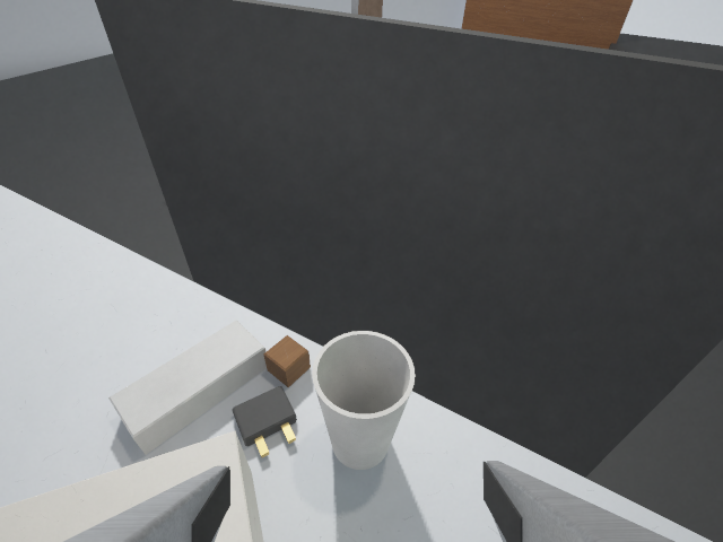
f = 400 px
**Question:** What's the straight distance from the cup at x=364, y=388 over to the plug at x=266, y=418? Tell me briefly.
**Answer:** The estimated distance from the plug at x=266, y=418 to the cup at x=364, y=388 is 8.3 centimetres.

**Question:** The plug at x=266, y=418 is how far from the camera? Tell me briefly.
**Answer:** The distance between the lens and the plug at x=266, y=418 is 32.2 centimetres.

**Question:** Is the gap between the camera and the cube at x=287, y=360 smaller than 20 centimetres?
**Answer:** no

